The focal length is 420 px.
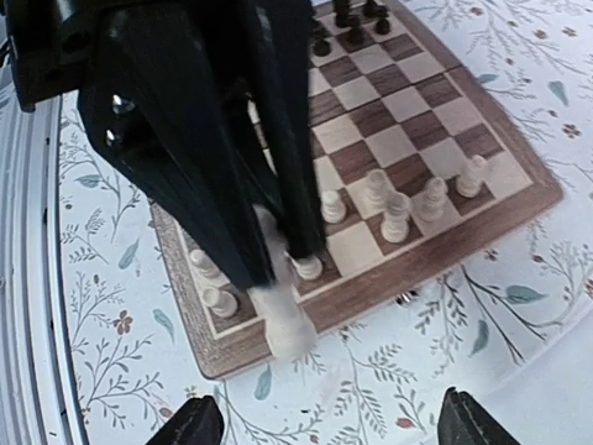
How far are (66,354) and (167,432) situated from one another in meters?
0.292

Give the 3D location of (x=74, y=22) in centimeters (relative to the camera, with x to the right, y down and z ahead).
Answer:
(-5.0, -4.4, 7.8)

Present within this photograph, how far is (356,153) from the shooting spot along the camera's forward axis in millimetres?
307

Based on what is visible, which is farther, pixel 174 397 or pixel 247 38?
pixel 174 397

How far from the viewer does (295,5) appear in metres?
0.109

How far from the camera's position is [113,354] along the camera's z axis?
304 millimetres

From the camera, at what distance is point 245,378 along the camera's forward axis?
0.923ft

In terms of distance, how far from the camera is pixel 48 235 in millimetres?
359

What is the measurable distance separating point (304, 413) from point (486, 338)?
0.439 ft

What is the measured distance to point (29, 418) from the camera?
11.40 inches

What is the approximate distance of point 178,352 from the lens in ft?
0.971

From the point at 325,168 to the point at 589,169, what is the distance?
0.226 meters

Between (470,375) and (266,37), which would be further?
(470,375)

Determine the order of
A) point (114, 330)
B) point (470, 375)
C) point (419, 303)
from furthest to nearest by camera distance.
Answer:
1. point (114, 330)
2. point (419, 303)
3. point (470, 375)

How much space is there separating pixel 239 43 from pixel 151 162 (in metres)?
0.044

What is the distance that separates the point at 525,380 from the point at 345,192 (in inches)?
7.27

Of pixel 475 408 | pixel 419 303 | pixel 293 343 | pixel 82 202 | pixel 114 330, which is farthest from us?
pixel 82 202

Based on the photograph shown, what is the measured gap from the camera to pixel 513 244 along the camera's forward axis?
284 millimetres

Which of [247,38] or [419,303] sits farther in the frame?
[419,303]

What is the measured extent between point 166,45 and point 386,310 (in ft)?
0.783

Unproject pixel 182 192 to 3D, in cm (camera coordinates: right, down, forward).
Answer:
(-3.2, -0.8, 11.5)

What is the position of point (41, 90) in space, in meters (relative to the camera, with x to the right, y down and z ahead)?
(-0.075, -0.037, 0.104)

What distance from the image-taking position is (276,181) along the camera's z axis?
11.8 centimetres
